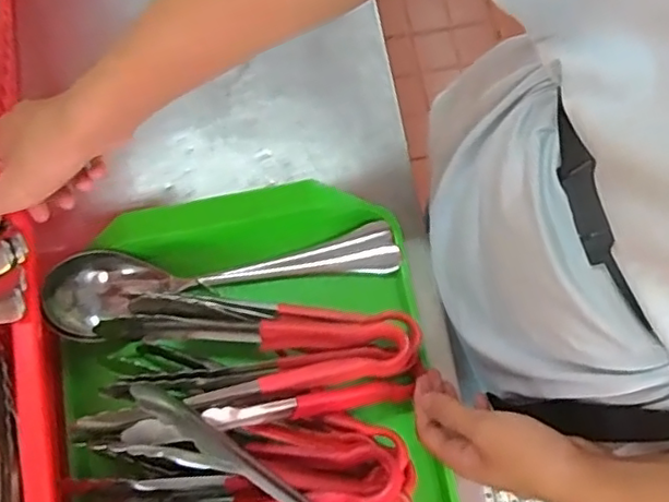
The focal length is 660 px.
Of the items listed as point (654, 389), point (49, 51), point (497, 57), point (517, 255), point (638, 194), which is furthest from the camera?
point (49, 51)

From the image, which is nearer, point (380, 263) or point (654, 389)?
point (654, 389)

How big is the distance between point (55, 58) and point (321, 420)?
1.478 ft

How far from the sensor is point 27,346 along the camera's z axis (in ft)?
1.512

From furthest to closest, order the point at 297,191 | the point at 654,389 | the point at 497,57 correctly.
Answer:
1. the point at 297,191
2. the point at 497,57
3. the point at 654,389

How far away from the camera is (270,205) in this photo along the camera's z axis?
22.44 inches

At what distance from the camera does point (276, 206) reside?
0.570 metres

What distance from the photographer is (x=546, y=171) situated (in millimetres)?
373

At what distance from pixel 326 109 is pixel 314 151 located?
1.64 inches

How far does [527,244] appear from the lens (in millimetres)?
400

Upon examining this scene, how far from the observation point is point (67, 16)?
646 millimetres

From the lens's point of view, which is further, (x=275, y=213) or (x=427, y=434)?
(x=275, y=213)

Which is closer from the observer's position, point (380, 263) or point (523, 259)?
point (523, 259)

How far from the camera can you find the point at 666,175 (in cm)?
28.2

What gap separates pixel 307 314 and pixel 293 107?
0.215m

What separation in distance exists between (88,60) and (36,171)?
0.976ft

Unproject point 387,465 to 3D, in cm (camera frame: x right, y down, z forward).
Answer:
(3.6, 14.4, 44.2)

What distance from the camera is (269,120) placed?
2.018ft

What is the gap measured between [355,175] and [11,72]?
0.318 meters

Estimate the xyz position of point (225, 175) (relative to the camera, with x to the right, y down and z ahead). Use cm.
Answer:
(-10.0, -7.0, 60.5)

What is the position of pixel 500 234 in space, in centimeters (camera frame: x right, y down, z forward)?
(10.7, -1.1, 42.6)

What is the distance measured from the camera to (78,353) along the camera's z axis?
0.538 m

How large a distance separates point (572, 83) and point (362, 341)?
0.847 feet
